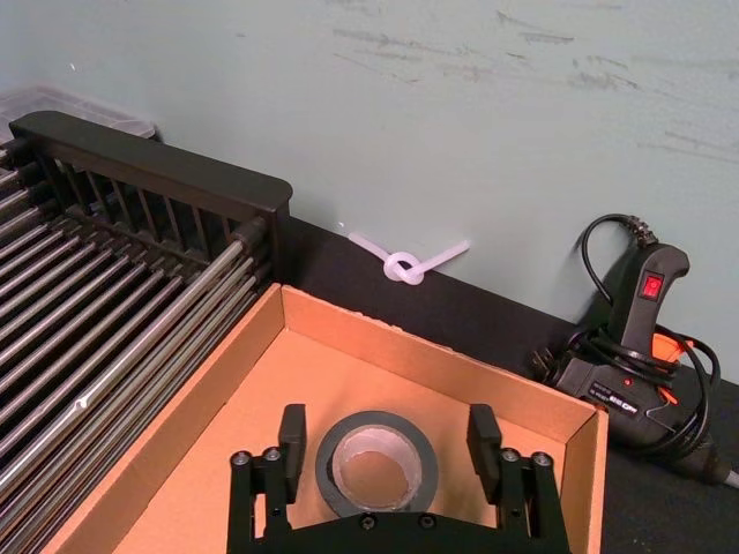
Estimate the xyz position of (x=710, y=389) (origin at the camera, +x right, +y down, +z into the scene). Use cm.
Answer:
(17.4, 5.4, 23.2)

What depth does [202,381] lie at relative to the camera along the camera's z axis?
23.5 centimetres

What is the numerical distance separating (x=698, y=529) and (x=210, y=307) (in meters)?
0.277

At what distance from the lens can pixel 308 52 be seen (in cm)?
29.4

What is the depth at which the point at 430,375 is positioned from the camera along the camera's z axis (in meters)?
0.274

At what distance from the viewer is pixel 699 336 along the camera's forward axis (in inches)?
11.22

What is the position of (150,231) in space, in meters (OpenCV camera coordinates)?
(-0.165, -0.039, 0.337)

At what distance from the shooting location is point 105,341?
28.6 centimetres

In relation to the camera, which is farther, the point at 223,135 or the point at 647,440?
the point at 223,135

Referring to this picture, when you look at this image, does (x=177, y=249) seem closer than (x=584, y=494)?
No

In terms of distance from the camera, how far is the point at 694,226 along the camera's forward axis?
245mm

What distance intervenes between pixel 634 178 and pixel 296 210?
25.9 centimetres

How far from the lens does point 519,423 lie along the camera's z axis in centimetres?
26.5

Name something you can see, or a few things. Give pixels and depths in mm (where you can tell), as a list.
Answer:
- red switch [652,286]: 242 mm
- silver tape [375,461]: 246 mm
- knotted white tie [404,264]

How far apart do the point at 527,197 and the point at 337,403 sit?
0.171 m

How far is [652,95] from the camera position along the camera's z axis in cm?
21.7

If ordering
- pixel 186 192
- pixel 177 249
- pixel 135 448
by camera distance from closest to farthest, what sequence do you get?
pixel 135 448 → pixel 186 192 → pixel 177 249

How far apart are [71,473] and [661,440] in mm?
282
